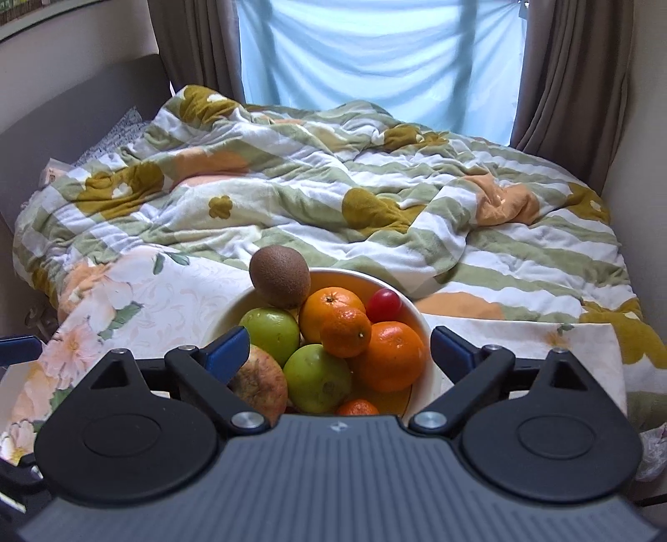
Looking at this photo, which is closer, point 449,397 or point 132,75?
point 449,397

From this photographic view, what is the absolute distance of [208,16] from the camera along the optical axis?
3.244 feet

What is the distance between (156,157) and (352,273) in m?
0.87

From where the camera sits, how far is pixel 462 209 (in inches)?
25.47

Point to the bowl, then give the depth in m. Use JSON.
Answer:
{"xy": [411, 314], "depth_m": 0.262}

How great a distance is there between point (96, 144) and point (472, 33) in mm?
1651

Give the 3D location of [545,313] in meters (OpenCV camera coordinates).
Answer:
(0.353, 0.098, 0.439)

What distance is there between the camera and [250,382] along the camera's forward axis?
0.567ft

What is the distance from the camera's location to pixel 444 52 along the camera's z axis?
3.441 ft

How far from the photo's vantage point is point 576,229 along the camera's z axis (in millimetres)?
645

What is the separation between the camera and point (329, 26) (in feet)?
3.64

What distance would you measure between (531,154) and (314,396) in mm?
1295

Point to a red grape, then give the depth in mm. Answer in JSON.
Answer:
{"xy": [384, 304], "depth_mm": 260}

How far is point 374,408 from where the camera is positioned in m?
0.21

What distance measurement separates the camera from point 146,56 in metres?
1.10

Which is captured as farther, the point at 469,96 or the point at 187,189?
the point at 469,96

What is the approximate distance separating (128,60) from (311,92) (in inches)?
37.59

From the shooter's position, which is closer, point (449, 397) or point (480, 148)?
point (449, 397)

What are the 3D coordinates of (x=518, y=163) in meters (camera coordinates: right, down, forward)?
(0.622, -0.319, 0.909)
